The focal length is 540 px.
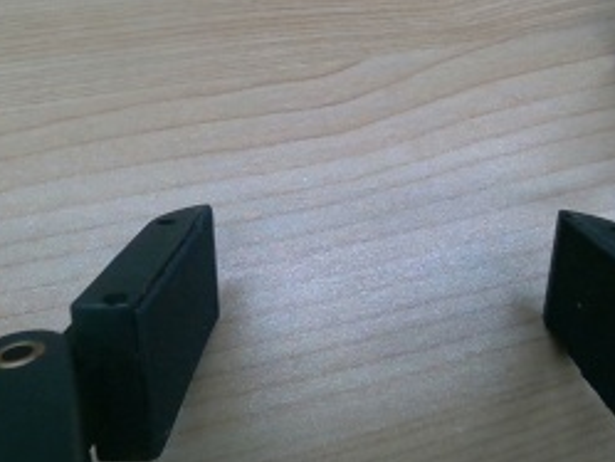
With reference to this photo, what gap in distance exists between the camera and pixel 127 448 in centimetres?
7.0

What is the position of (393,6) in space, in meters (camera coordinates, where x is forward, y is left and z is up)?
(0.150, -0.025, 0.064)

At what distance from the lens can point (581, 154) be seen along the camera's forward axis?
0.125m

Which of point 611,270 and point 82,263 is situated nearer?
point 611,270

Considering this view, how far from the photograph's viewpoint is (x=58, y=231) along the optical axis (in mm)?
120

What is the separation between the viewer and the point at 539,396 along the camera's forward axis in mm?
100

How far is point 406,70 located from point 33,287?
10.2 centimetres

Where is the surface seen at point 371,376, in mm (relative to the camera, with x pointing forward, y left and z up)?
(103, -12, -28)

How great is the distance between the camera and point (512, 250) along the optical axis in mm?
114

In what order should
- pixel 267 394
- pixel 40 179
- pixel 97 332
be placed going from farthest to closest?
pixel 40 179 > pixel 267 394 > pixel 97 332

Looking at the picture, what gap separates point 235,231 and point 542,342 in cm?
6.7

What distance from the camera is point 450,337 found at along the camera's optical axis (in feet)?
0.348

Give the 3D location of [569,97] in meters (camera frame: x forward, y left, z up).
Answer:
(0.133, -0.067, 0.034)

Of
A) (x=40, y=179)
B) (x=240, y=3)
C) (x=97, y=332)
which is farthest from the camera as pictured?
(x=240, y=3)

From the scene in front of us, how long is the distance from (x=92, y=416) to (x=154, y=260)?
2.1cm

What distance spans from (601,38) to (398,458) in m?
0.123

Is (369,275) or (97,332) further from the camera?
(369,275)

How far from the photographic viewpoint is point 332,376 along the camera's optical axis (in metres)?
0.104

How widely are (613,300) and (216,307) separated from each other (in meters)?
0.070

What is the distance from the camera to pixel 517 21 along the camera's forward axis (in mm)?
146

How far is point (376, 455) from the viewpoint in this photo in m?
0.097

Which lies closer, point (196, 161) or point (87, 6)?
point (196, 161)

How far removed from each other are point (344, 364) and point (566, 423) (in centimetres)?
4.3
